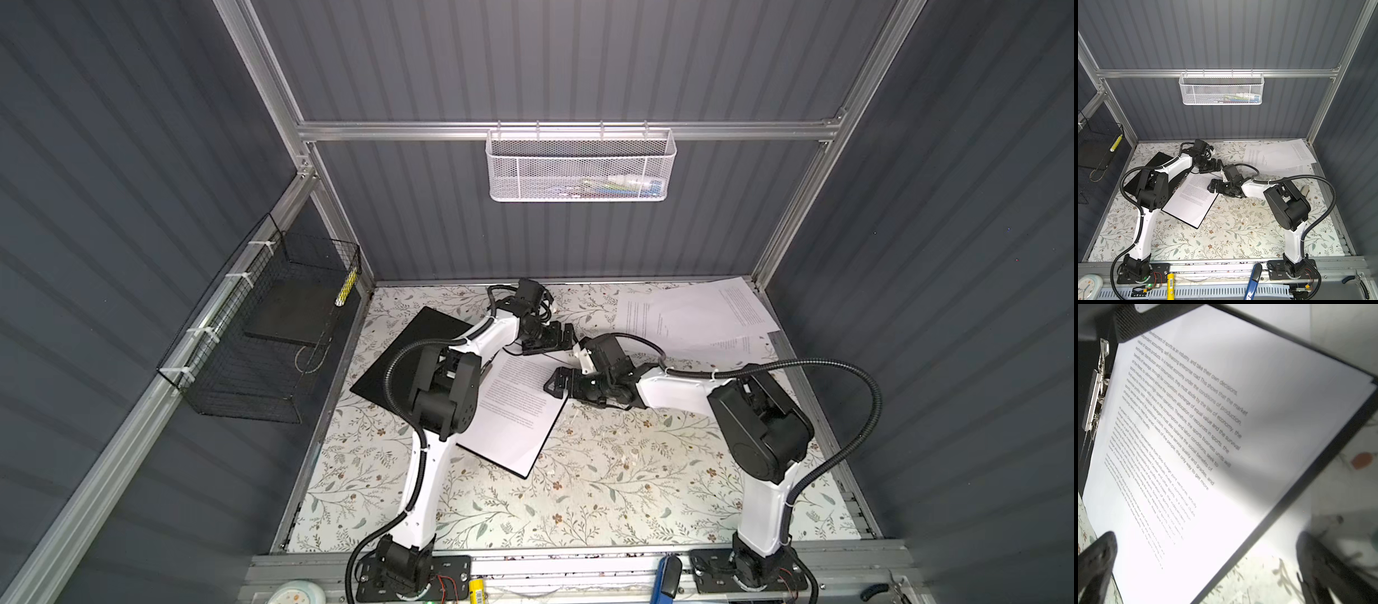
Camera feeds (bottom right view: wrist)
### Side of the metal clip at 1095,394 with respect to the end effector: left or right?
left

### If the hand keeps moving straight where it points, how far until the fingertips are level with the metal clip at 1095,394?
6.6 in

